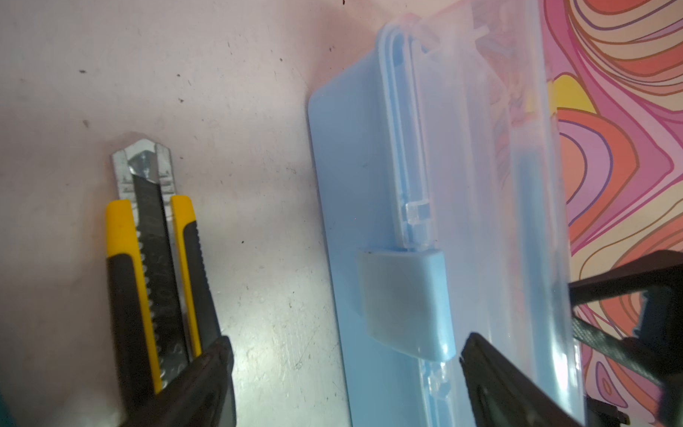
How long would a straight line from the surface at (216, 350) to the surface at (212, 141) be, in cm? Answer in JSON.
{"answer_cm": 9.2}
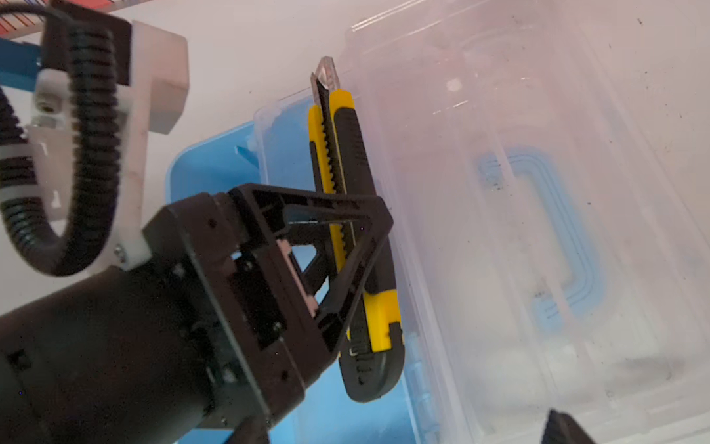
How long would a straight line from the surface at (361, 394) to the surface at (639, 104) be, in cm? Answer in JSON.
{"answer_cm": 29.6}
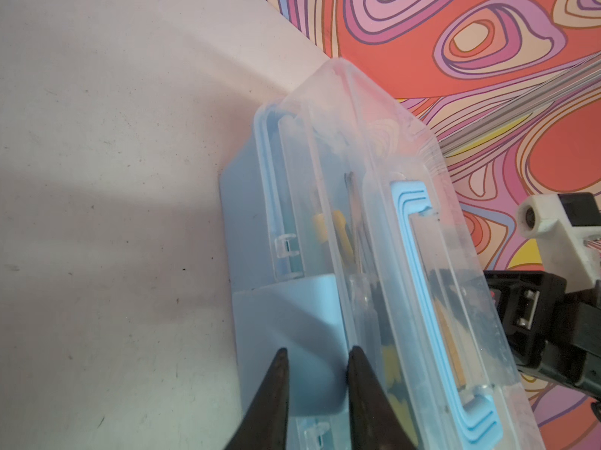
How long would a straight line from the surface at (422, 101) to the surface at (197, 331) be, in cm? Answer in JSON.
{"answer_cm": 64.1}
